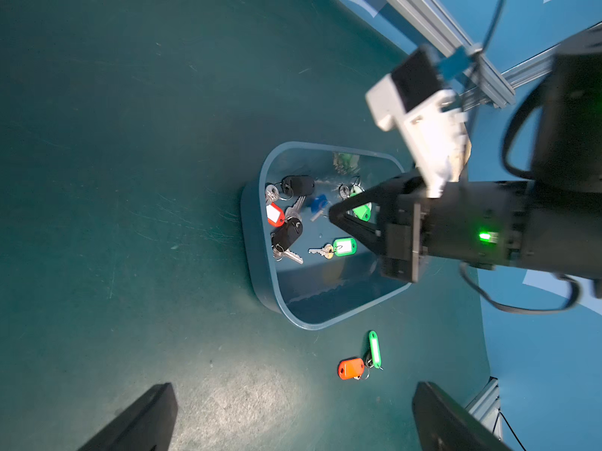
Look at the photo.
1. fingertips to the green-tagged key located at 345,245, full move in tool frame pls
6.9 centimetres right, 7.8 centimetres down, 24.2 centimetres forward
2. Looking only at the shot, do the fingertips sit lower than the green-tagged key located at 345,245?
Yes
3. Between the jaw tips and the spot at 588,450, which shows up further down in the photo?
The spot at 588,450
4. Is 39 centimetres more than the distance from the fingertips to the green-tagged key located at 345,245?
Yes
